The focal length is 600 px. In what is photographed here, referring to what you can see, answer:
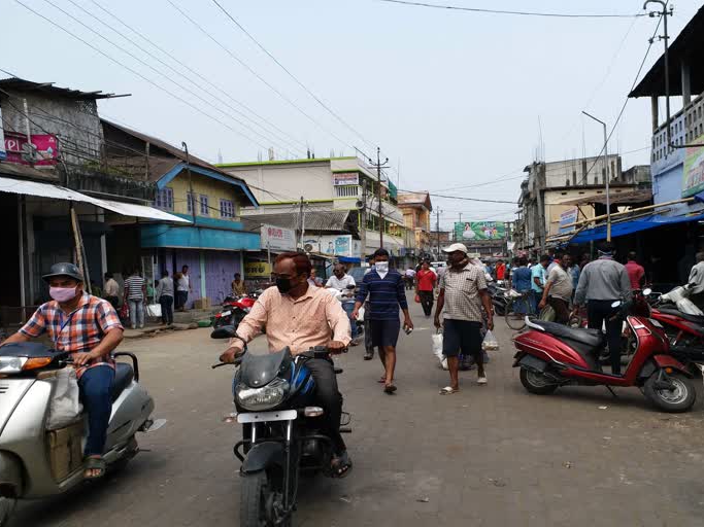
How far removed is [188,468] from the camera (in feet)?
16.1

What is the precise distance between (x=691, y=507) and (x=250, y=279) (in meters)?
24.4

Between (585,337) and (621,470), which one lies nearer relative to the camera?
(621,470)

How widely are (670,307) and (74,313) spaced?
766 cm

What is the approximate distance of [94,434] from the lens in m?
4.00

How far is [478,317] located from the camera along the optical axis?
24.0ft

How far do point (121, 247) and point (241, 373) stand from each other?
18.2m

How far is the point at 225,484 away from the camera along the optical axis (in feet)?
14.7

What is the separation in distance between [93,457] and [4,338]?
9.94 metres

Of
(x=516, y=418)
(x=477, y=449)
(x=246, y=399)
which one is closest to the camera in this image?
(x=246, y=399)

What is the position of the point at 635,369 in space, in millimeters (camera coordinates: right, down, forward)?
(3051, 1137, 6413)

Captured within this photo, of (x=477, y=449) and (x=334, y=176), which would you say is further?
(x=334, y=176)

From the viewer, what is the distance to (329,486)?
439 centimetres

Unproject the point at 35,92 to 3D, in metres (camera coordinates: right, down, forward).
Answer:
(-8.63, -4.69, 16.60)

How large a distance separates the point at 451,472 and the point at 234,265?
72.9 ft

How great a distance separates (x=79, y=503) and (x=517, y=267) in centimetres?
1429

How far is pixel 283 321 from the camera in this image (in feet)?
14.3

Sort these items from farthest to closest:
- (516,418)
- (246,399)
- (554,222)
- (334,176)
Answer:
(334,176), (554,222), (516,418), (246,399)

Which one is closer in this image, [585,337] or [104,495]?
[104,495]

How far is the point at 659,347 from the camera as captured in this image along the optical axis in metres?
6.39

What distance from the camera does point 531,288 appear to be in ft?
51.0

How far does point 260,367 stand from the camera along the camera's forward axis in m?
3.47

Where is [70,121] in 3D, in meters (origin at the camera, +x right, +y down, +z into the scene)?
(-8.27, -4.17, 17.86)
